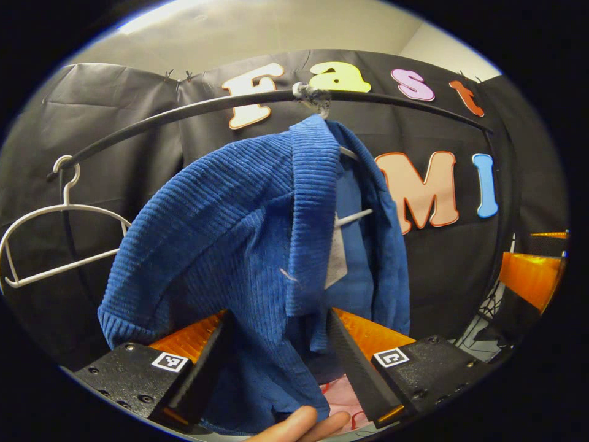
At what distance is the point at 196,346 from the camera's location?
7.6cm

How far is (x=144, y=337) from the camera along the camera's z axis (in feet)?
0.216

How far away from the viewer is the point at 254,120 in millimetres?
581

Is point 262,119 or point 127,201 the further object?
point 262,119

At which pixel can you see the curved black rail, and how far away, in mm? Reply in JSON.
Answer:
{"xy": [178, 110], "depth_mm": 151}

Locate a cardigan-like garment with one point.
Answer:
[252,245]

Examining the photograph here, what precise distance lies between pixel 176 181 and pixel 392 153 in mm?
609

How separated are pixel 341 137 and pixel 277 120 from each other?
0.470 metres

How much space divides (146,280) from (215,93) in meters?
0.844

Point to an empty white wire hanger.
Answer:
(56, 239)

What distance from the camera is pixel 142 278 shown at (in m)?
0.082

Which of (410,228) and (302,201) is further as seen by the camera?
(410,228)

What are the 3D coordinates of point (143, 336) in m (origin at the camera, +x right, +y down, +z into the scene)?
(-0.082, 0.074, 0.066)

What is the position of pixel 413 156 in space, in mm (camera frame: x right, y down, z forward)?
(394, -239, 527)

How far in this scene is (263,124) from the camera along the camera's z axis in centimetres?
58.1

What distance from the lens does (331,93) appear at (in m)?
0.180

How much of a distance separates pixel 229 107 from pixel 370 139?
19.89 inches

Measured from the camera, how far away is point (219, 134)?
1.999ft

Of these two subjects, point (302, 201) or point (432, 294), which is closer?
point (302, 201)

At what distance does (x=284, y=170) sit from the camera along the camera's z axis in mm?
126
